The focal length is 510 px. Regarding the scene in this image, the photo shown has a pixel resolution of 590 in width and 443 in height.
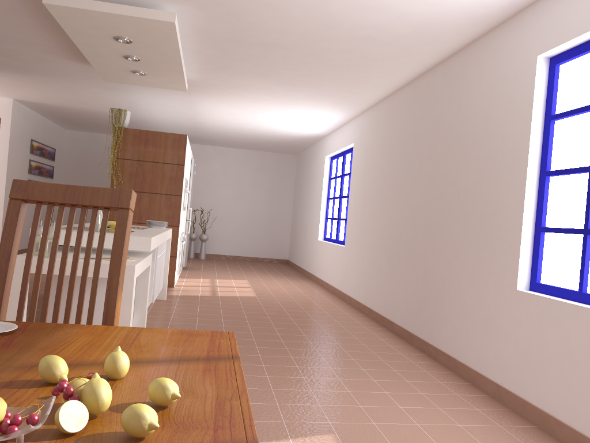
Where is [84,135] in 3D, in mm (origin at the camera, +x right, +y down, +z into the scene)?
(-4485, -1827, 10912)

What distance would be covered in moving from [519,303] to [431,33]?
6.79 ft

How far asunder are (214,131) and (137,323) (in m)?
5.83

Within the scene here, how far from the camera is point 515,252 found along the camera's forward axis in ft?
10.4

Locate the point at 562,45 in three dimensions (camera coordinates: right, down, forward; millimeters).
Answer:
(1530, -1003, 2921)

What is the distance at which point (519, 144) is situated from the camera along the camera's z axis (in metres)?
3.23

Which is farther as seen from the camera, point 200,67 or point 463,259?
point 200,67

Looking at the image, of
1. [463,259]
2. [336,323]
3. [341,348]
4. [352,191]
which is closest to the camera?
[463,259]

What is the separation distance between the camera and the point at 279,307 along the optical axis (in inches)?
232

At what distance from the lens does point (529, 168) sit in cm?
312

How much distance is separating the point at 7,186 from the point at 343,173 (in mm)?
5245

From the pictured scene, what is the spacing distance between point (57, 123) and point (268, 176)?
443 centimetres

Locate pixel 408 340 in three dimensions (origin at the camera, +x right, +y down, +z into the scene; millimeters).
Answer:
(1027, 1079, 4634)

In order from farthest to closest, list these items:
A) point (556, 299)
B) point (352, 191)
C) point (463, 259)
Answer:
point (352, 191) > point (463, 259) > point (556, 299)

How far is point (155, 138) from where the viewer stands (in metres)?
6.60

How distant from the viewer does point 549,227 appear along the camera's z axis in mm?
3009

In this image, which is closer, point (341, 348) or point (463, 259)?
point (463, 259)

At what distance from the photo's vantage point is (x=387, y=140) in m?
5.69

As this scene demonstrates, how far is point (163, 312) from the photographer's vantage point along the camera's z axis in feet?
16.5

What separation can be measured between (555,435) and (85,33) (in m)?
4.26

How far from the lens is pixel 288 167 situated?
38.3ft

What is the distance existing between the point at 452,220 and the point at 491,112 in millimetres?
882

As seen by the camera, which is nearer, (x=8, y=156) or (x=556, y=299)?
(x=556, y=299)
